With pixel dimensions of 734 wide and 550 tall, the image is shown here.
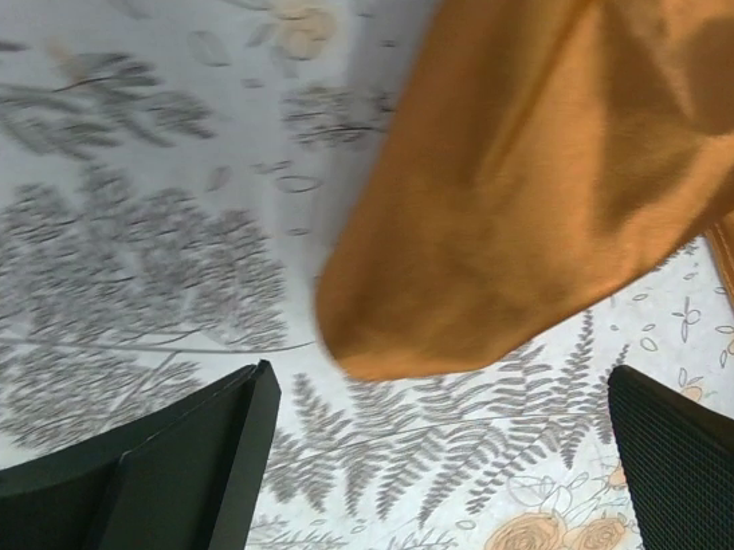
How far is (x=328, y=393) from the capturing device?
0.636 ft

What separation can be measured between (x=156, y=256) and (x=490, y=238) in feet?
0.303

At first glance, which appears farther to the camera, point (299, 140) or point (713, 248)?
point (713, 248)

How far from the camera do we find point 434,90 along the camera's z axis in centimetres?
15.2

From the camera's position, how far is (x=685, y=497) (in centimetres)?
9.2

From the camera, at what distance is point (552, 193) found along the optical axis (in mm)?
162

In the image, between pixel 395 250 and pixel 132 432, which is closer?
pixel 132 432

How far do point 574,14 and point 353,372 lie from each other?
0.385 feet

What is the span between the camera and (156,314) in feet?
0.564

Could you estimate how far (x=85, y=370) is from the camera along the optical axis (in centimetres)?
17.5

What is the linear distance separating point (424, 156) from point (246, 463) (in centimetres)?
8.9

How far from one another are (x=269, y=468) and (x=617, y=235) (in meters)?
0.139

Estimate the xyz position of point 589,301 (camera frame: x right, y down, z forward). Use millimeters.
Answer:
(72, 8, 178)

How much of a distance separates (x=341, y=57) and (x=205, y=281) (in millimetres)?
72

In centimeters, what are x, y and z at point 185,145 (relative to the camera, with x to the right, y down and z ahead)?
(-4.5, -3.3, 15.5)

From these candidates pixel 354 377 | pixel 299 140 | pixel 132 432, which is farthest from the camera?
pixel 354 377

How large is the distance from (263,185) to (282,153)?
10mm

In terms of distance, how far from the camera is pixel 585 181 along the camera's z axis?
0.161 meters

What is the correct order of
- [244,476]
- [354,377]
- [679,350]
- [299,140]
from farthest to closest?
[679,350], [354,377], [299,140], [244,476]

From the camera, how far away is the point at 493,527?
237mm

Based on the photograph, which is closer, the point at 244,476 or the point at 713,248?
the point at 244,476

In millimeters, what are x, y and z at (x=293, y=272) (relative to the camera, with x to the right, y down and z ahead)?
(-21, 0, 174)

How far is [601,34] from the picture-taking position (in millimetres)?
148
